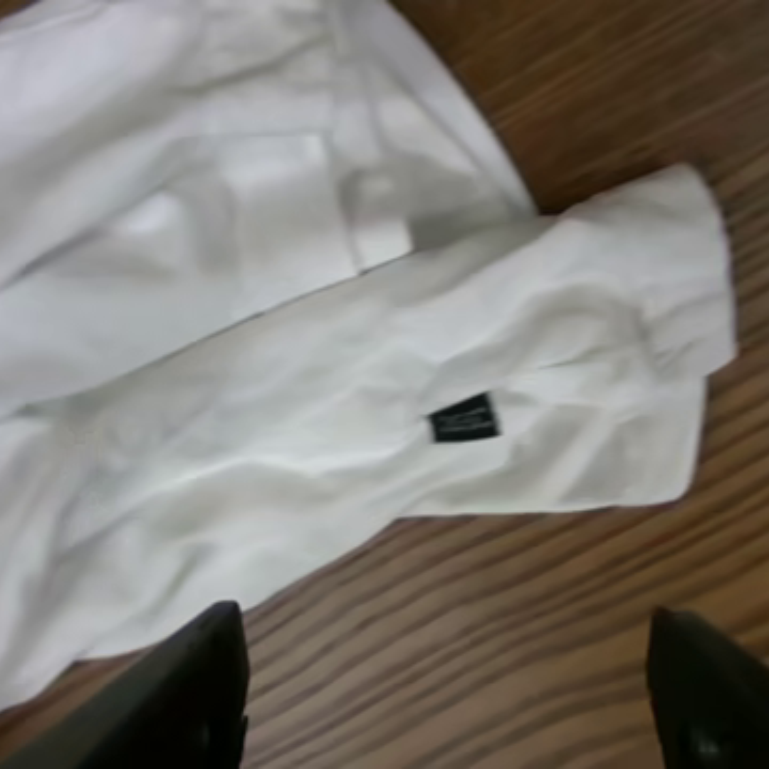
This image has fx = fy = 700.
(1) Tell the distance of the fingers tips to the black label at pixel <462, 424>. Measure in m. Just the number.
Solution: 0.078
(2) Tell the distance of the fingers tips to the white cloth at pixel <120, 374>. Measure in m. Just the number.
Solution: 0.120
